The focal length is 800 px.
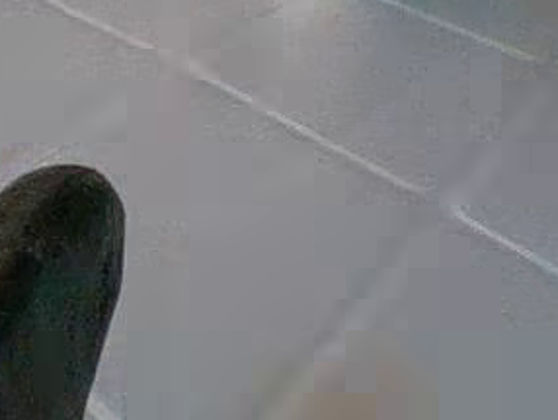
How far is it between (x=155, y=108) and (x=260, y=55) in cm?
5.1

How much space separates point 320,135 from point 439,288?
0.07 m

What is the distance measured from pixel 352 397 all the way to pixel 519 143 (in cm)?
11.6

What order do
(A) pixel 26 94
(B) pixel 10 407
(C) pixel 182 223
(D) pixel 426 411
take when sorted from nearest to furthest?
(B) pixel 10 407, (D) pixel 426 411, (C) pixel 182 223, (A) pixel 26 94

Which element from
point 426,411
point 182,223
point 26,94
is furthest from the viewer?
point 26,94

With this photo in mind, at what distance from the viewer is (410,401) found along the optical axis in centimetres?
15.5

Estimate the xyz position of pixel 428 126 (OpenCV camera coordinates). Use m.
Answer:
(0.047, -0.026, 0.242)

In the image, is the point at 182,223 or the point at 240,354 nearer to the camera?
the point at 240,354

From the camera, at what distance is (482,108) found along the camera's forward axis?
25.3 centimetres

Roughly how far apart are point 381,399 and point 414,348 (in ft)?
0.05

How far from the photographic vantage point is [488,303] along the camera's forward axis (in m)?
0.18

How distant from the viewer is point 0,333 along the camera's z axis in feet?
0.22

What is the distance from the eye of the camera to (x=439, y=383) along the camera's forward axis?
0.16 meters

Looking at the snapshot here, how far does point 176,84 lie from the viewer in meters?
0.25

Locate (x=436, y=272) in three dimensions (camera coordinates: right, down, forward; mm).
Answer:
(38, 15, 186)

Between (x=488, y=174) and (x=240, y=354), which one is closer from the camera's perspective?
(x=240, y=354)

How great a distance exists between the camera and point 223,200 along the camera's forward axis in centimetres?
20.4

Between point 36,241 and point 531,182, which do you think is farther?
point 531,182

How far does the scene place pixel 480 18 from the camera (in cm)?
31.4

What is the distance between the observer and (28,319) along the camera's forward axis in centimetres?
7.2

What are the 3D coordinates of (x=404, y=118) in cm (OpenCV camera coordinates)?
(4.0, -2.9, 24.4)

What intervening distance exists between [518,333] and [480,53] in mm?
146

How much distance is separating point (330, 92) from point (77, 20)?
102 mm
